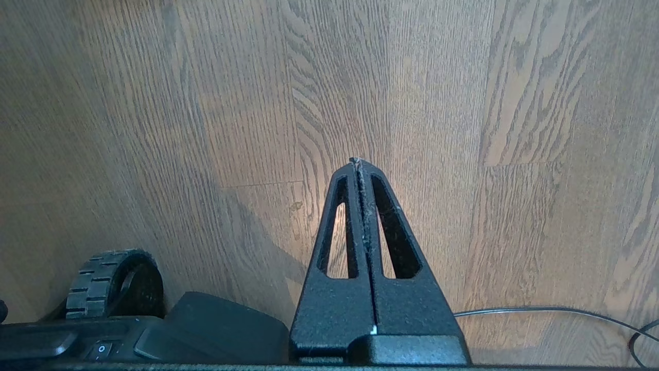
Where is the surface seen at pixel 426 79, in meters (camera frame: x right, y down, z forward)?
(0.121, -0.137, 0.417)

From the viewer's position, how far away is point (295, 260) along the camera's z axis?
53.3cm

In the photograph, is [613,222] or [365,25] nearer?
[365,25]

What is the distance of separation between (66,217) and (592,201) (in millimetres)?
795

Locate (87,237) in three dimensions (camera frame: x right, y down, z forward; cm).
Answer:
(-38.4, 7.8, 52.1)

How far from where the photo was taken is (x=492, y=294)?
21.78 inches

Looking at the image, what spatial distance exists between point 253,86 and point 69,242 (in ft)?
1.30

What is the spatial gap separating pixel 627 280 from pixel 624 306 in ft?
0.19

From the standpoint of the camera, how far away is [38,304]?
0.58 metres

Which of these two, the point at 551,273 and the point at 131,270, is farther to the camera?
the point at 551,273

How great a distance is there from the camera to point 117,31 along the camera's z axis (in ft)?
1.30

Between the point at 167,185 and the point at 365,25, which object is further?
the point at 167,185

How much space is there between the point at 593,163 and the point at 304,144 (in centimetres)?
40.8

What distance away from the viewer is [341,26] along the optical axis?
0.39 metres

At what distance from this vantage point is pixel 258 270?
54.2 cm

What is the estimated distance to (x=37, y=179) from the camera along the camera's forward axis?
18.86 inches

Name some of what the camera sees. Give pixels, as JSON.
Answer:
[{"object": "thin cable", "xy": [556, 309]}]

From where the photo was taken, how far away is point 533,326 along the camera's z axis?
584 millimetres
